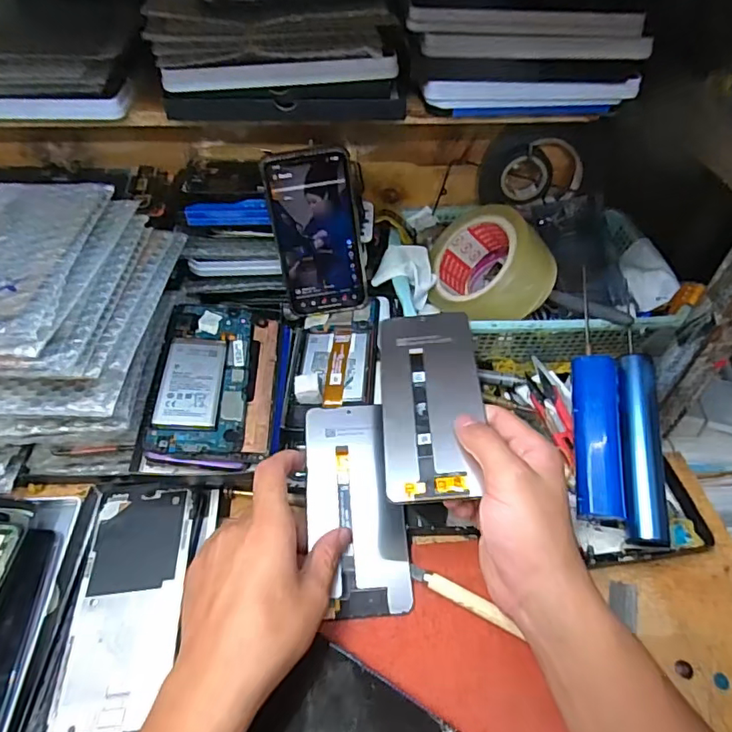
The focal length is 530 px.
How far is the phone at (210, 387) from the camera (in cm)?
43.7
